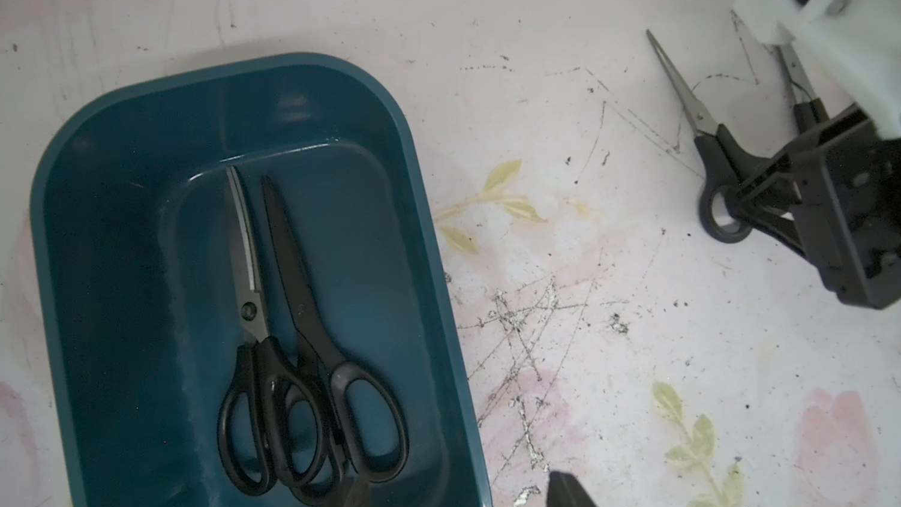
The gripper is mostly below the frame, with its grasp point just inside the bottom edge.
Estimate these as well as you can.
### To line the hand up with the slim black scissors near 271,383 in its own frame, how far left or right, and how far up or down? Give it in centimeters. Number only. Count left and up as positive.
[11, -7]

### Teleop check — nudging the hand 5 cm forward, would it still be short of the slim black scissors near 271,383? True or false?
True.

